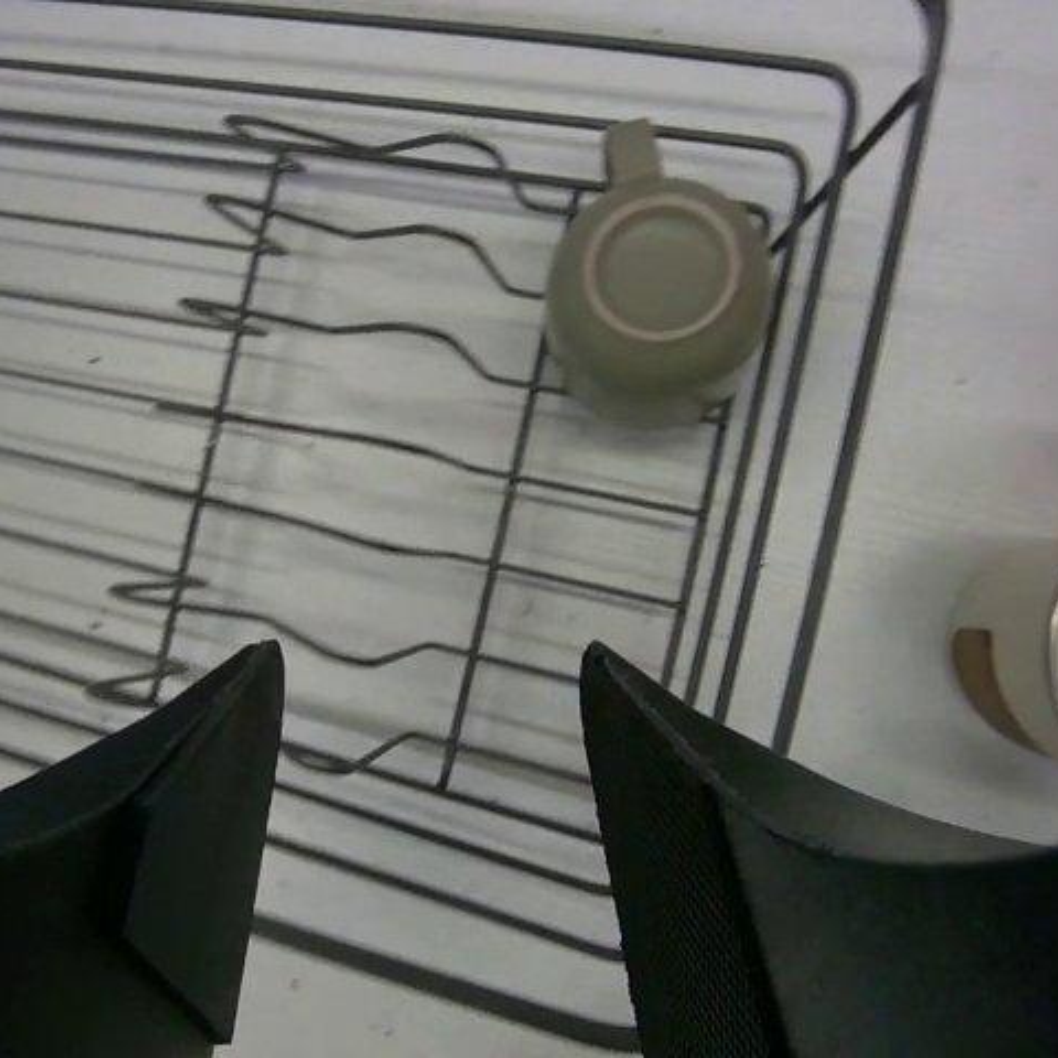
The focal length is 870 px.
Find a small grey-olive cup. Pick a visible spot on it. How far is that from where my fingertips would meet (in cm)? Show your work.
Where the fingertips would meet: pixel (426, 647), depth: about 14.9 cm
Small grey-olive cup: pixel (664, 276), depth: about 22.0 cm
Forward = object depth - fingertip depth = 22.0 - 14.9 = 7.1 cm
Right of the fingertips: about 6.0 cm
Down from the fingertips: about -8.6 cm
Distance = sqrt(forward^2 + right^2 + down^2) = sqrt(7.1^2 + 6.0^2 + (-8.6)^2) = 12.7 cm
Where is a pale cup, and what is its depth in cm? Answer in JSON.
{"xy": [1034, 651], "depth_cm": 20.3}
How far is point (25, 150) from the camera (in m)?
0.354
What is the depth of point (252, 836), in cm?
12.4
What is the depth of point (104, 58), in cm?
34.8
